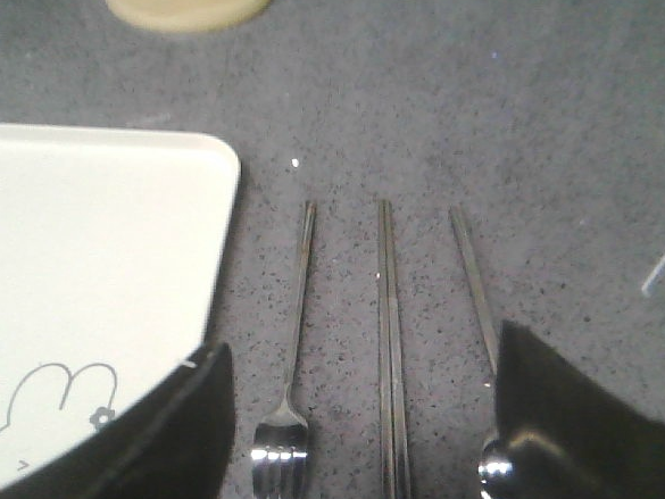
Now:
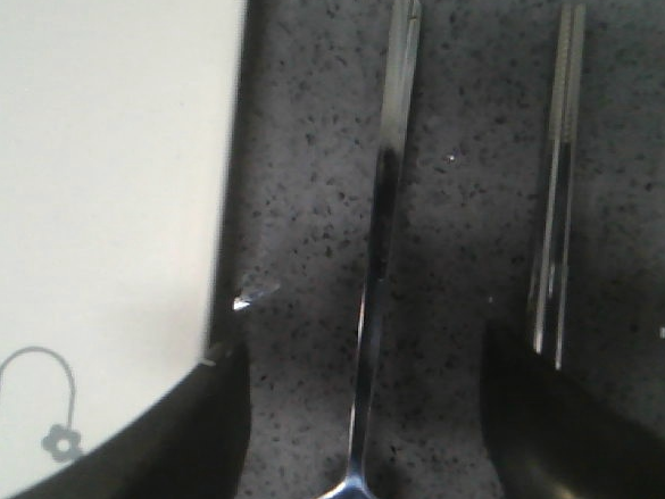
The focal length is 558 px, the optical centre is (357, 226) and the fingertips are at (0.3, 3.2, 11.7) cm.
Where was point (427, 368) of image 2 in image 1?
[328, 361]
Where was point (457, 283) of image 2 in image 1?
[342, 316]
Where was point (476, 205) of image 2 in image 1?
[348, 280]
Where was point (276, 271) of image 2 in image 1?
[241, 317]
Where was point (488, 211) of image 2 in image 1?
[354, 283]
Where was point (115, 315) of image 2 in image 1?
[148, 343]
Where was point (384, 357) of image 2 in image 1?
[303, 357]
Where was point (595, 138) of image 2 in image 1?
[403, 249]
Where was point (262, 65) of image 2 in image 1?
[239, 229]
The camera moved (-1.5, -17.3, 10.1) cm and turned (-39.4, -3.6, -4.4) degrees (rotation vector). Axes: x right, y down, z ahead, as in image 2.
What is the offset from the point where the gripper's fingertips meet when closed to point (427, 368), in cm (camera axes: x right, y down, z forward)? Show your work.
Same point in image 1: (328, 361)
Lens distortion: small
Without the rotation = (328, 361) rotated by (39.4, 3.6, 4.4) degrees = (369, -45)
Disparity in y = -45 - 368 = -413 px
Pixels from centre = -45 - 226 = -271 px
Depth = (focal length * move down - pixels from centre * move ahead) / disparity = (558 * (-17.3) - (-271) * 10.1) / (-413) = (-9653.4 - (-2737.1)) / (-413) = -6916.3 / (-413) = 16.7 cm
Right of the camera = (x - centre x) * depth / focal length = (427 - 357) * 16.7 / 558 = 2.1 cm
Down from the camera = (y - centre y) * depth / focal length = (368 - 226) * 16.7 / 558 = 4.2 cm
Offset = (right, down, depth) - fingertips = (2.1, 4.2, 16.7) - (0.3, 3.2, 11.7) = (1.8, 1.0, 5.0) cm
Would closing now pinch that exact spot? no
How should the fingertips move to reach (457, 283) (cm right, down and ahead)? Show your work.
Same point in image 1: (342, 316)
Lens distortion: small
Without the rotation = (342, 316) rotated by (39.4, 3.6, 4.4) degrees = (388, -99)
Disparity in y = -99 - 283 = -382 px
Pixels from centre = -99 - 226 = -325 px
Depth = (focal length * move down - pixels from centre * move ahead) / disparity = (558 * (-17.3) - (-325) * 10.1) / (-382) = (-9653.4 - (-3282.5)) / (-382) = -6370.9 / (-382) = 16.7 cm
Right of the camera = (x - centre x) * depth / focal length = (457 - 357) * 16.7 / 558 = 3.0 cm
Down from the camera = (y - centre y) * depth / focal length = (283 - 226) * 16.7 / 558 = 1.7 cm
Offset = (right, down, depth) - fingertips = (3.0, 1.7, 16.7) - (0.3, 3.2, 11.7) = (2.7, -1.5, 5.0) cm
Would closing now pinch that exact spot? no
